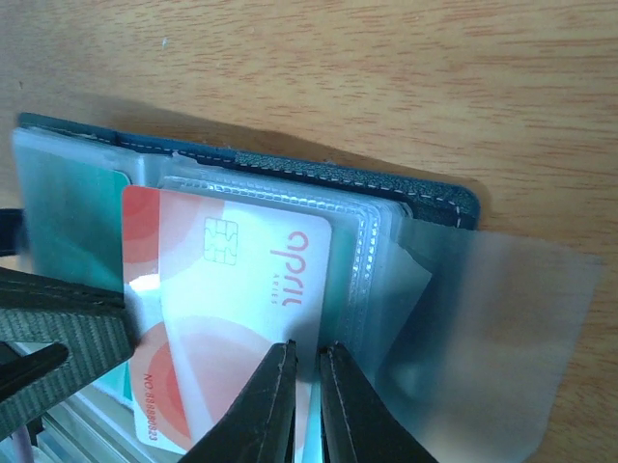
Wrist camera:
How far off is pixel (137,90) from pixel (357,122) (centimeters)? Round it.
Roughly 8 cm.
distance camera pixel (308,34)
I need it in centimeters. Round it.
9 cm or so.
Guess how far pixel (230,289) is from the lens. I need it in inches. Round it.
4 in or so.
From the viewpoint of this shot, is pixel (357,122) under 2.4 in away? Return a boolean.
false
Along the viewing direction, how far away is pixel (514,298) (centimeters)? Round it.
The camera is 8 cm from pixel (514,298).
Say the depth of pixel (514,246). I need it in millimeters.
Pixel (514,246) sits about 74 mm away.
